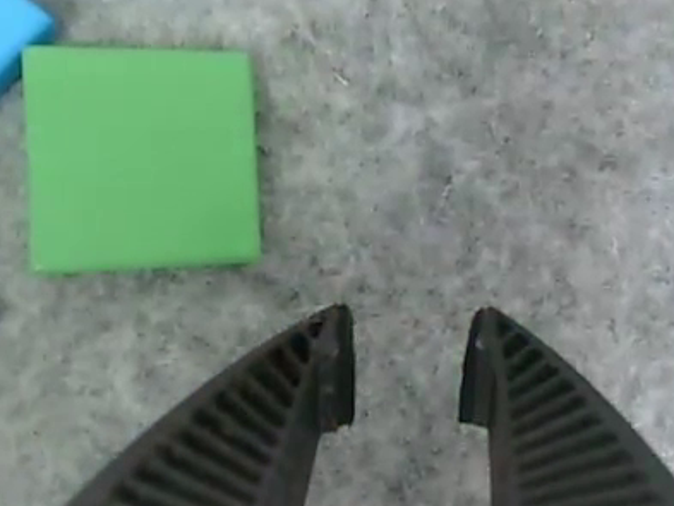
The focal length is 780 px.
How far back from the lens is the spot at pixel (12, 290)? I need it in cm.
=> about 13.2 cm
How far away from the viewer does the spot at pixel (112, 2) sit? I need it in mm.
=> about 137 mm
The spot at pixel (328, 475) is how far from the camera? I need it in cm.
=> about 14.1 cm
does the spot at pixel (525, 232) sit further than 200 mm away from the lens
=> no
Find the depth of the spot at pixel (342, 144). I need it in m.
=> about 0.145 m
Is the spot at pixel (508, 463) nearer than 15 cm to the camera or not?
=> yes
